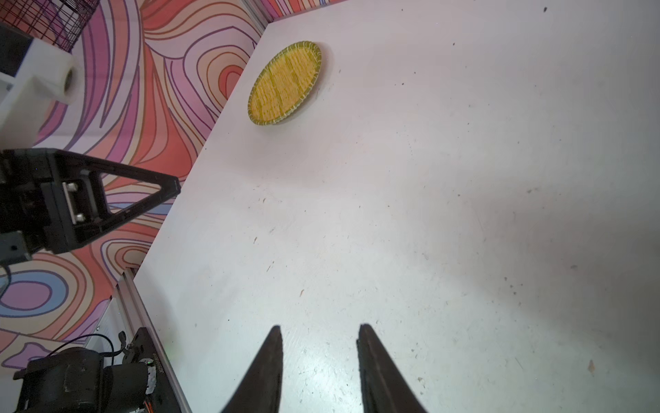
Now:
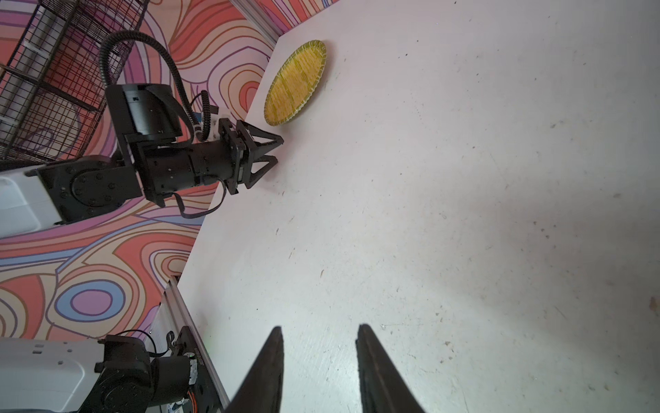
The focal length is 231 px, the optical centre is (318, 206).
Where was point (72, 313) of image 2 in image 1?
[1, 308]
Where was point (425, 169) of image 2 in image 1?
[412, 206]
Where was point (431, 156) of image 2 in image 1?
[419, 194]
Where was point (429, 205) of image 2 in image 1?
[413, 243]
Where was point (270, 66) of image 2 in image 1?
[256, 54]
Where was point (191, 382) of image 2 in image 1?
[148, 391]
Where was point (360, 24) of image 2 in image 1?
[358, 36]
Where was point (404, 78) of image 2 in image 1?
[399, 108]
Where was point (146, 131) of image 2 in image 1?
moved
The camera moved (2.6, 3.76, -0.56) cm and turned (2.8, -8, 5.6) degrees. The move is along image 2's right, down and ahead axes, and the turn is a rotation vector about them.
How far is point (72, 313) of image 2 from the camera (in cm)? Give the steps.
In image 1: (1, 308)
Lens distortion: small, but non-square pixels can throw off triangulation
Depth by eye: about 52.2 cm
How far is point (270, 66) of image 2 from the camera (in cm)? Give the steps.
In image 1: (256, 54)
Lens distortion: small, but non-square pixels can throw off triangulation
Depth by eye: about 64.2 cm
